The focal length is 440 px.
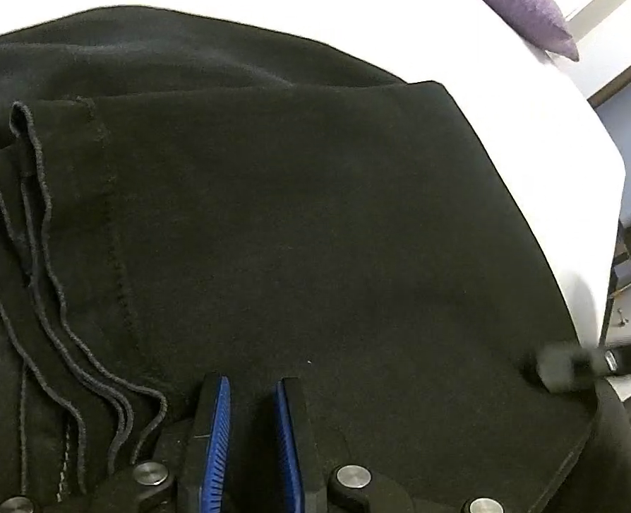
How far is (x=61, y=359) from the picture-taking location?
0.098m

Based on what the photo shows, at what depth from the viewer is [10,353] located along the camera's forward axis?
0.092 metres

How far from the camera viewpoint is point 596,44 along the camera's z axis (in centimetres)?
217.6

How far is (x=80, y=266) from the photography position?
108mm

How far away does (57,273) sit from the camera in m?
0.104

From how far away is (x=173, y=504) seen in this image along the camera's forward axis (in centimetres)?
6.8

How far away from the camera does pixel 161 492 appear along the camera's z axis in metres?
0.067

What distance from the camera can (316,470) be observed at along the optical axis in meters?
0.080

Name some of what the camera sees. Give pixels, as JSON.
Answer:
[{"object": "leg hems", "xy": [29, 193]}]
